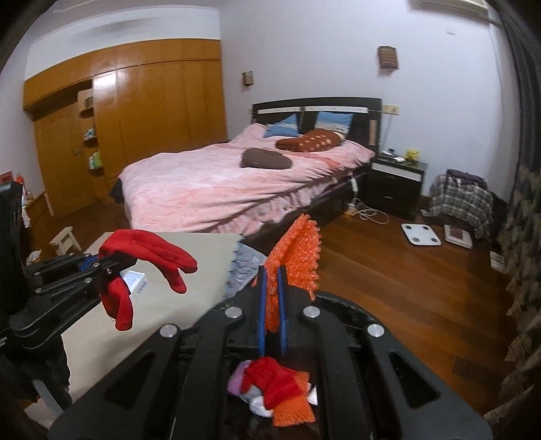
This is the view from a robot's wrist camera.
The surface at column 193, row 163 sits 1.5 m from the camera.
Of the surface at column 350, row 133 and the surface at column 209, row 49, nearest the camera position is the surface at column 350, row 133.
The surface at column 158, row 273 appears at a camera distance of 0.4 m.
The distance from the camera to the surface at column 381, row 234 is 1.4 m.
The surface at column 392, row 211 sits 1.6 m from the camera.
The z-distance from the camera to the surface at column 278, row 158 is 1.2 m.
